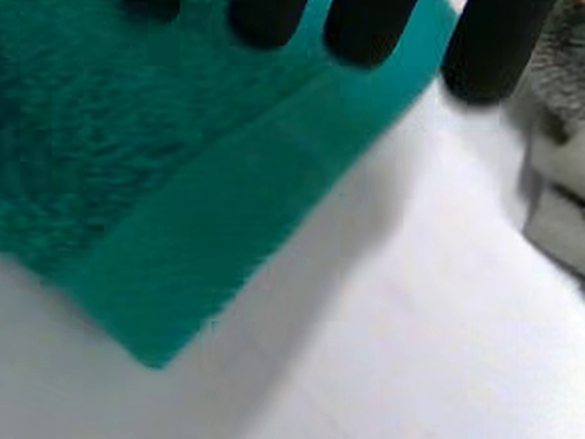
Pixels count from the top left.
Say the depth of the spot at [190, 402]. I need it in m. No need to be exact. 0.14 m
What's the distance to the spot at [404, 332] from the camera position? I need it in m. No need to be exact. 0.17 m
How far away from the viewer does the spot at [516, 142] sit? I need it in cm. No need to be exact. 24 cm
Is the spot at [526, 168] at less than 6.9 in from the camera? no
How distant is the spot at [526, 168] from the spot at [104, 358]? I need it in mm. 146 mm
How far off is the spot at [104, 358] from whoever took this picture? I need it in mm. 131 mm
